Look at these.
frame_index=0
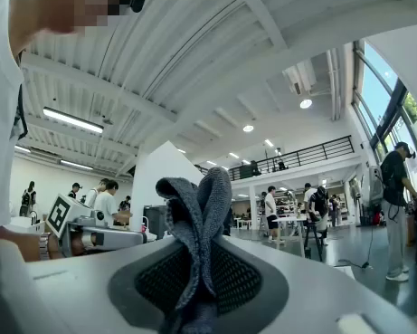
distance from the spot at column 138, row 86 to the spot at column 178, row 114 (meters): 0.82
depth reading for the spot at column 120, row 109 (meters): 2.13
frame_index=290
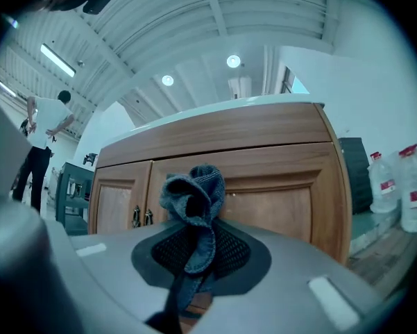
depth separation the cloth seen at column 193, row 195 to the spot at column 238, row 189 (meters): 0.03
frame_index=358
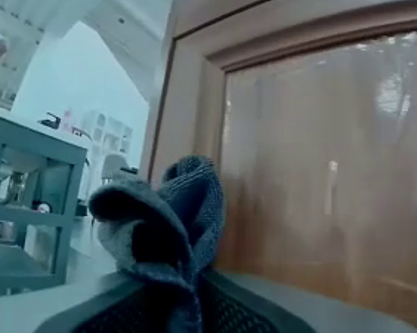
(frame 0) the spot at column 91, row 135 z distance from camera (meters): 2.80
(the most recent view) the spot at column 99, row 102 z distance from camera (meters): 3.80
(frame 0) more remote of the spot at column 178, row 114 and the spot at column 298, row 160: spot at column 298, row 160
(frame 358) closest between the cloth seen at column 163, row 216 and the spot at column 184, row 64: cloth seen at column 163, row 216
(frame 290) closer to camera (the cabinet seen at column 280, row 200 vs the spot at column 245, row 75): cabinet seen at column 280, row 200
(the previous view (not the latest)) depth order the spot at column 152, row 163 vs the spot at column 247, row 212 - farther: spot at column 152, row 163
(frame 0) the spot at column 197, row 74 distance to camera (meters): 1.65
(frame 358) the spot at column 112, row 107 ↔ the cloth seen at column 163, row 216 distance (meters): 4.60
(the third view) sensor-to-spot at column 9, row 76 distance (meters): 3.36
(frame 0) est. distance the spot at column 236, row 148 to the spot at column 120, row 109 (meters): 7.12
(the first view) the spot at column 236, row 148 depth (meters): 8.42
